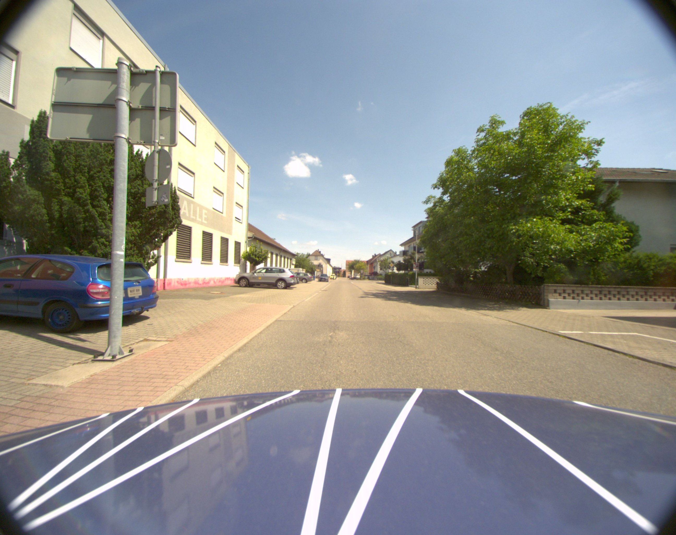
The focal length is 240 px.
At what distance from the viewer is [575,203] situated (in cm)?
1177

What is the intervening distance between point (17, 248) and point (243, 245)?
15.5 meters

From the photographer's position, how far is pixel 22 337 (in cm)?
451

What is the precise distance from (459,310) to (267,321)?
8.06m

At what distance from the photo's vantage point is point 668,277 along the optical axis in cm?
991

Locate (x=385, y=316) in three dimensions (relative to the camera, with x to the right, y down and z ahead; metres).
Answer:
(1.53, 1.55, 7.97)

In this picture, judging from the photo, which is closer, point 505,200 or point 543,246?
point 543,246

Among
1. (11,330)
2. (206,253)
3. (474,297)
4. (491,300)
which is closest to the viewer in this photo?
(11,330)

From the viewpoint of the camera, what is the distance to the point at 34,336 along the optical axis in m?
4.61

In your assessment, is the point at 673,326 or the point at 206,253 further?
the point at 206,253

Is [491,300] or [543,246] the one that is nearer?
[543,246]

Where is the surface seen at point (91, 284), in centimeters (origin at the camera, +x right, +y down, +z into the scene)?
(-481, 28, 461)

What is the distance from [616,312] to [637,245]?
4751 mm

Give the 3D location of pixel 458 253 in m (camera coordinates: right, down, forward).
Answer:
(6.83, -0.97, 13.63)

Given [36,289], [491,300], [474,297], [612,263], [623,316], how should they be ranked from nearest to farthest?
[36,289]
[623,316]
[612,263]
[491,300]
[474,297]

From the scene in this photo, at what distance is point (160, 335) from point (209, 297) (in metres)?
6.31

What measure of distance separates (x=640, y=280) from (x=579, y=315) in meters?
4.00

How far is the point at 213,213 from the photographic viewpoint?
17.1 m

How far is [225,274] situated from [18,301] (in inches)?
589

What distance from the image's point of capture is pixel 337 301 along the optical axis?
12456 mm

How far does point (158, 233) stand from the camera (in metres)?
7.99

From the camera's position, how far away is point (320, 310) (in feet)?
30.6

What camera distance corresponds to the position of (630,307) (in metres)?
9.66
